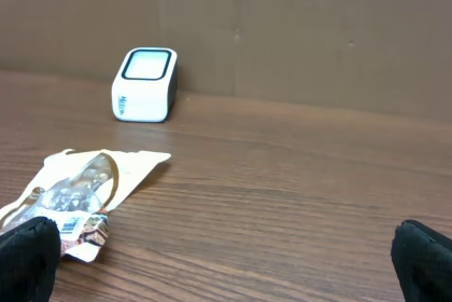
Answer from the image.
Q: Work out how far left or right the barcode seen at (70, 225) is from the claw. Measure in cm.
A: left: 13.8cm
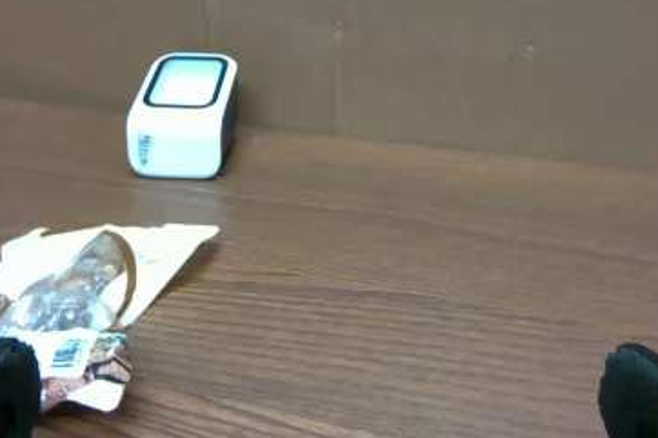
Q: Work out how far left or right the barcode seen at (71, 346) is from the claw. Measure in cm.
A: left: 13.3cm
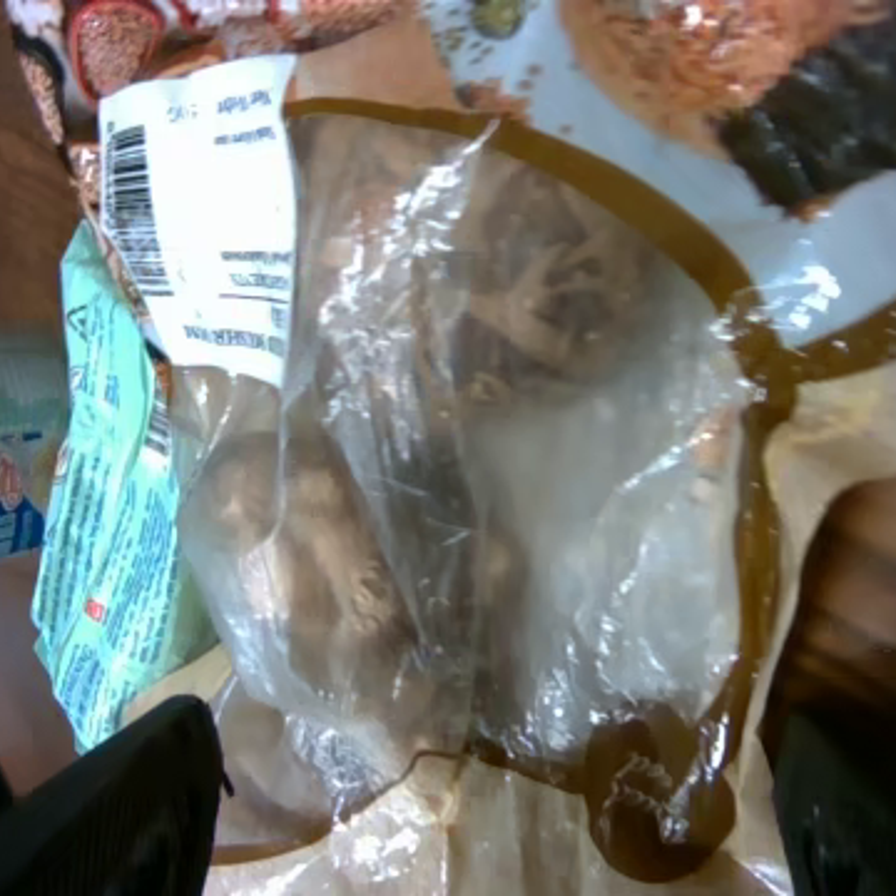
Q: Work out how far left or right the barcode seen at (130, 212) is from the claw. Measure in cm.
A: left: 6.3cm
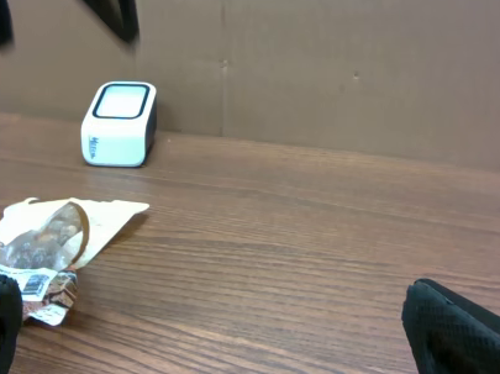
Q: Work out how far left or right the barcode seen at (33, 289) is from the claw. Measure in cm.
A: left: 13.7cm
